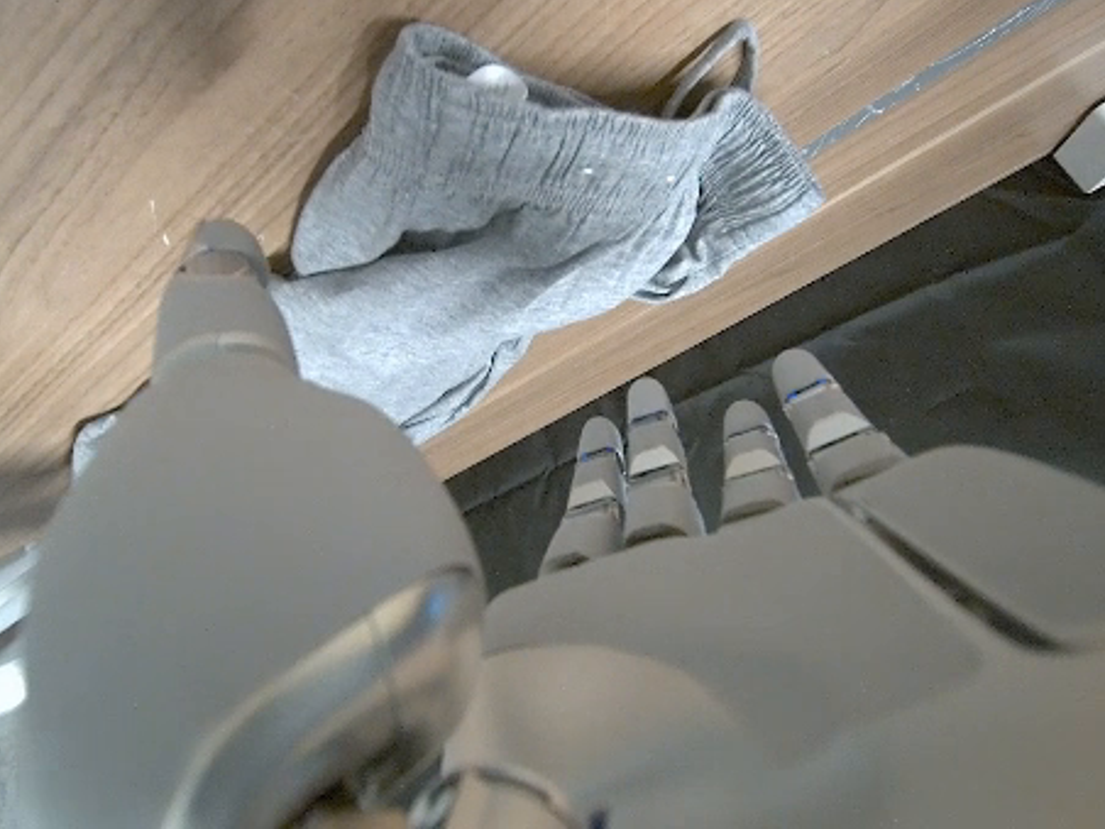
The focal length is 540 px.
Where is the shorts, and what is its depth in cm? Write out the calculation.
Pixel: (526, 206)
Endpoints: (430, 26), (589, 315)
Span in pixels = sqrt((589 - 430)^2 + (315 - 26)^2) = 330 px
Real span: about 13.2 cm
Distance from the camera = focal length * real span / span in pixels = 540 * 13.2 / 330 = 21.6 cm
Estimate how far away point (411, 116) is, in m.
0.175
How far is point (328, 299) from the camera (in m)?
0.232
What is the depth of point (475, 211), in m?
0.215
